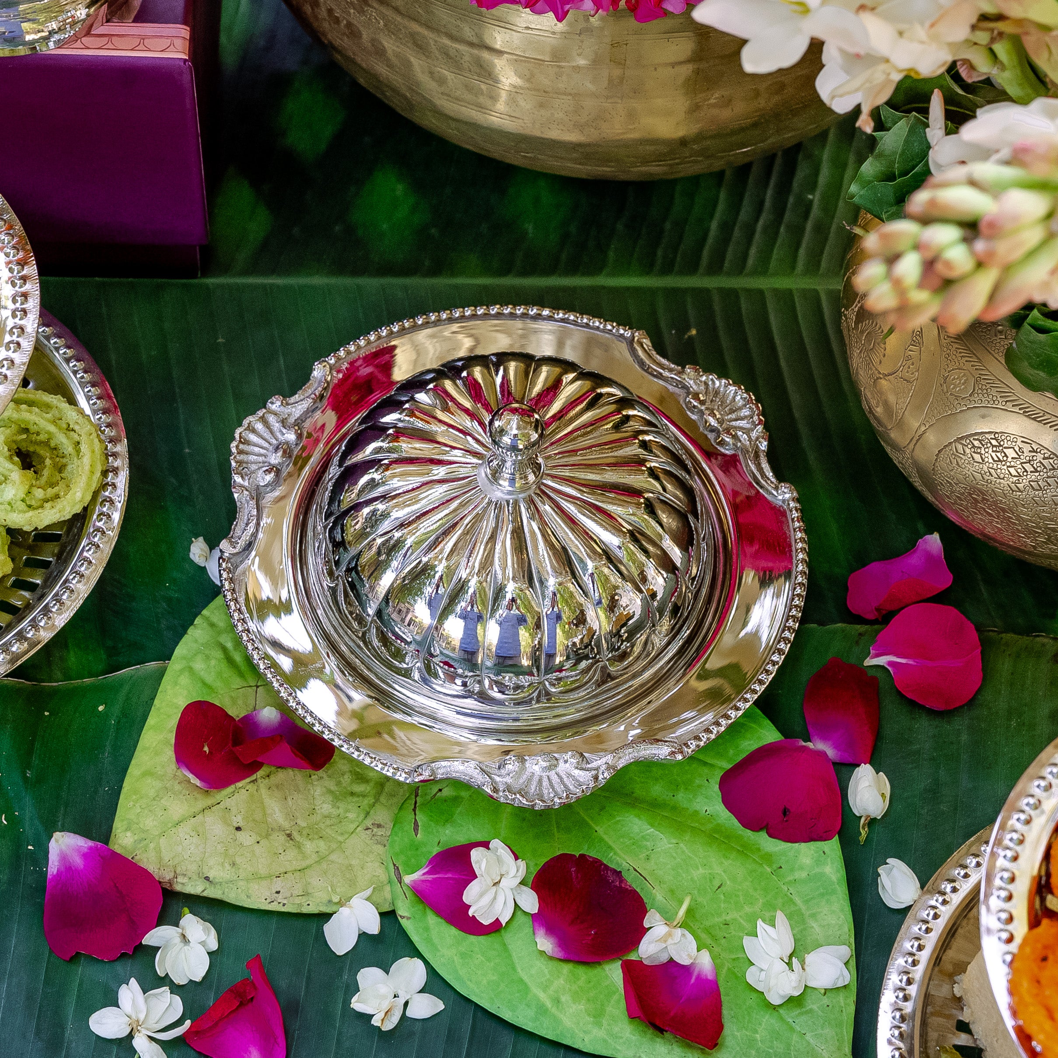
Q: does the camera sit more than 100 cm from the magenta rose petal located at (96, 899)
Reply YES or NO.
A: NO
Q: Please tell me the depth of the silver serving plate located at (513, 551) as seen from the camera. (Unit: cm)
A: 52.6 cm
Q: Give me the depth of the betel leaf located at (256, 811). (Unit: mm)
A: 528 mm
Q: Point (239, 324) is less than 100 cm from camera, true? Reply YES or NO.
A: YES
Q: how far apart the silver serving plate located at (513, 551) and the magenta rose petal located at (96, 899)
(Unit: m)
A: 0.167 m
